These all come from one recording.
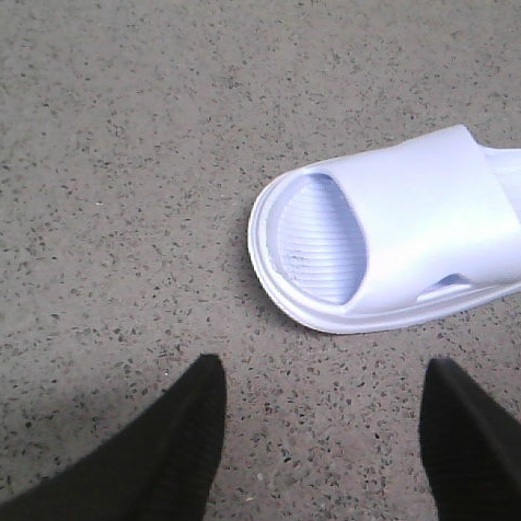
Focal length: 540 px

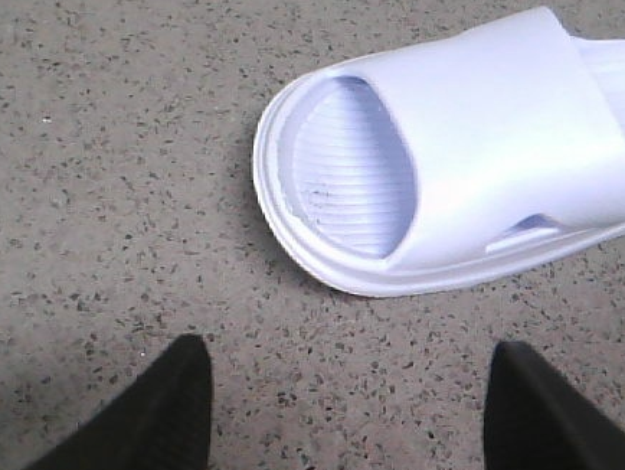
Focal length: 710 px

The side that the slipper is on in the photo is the right.
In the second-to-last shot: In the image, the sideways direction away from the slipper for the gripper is left.
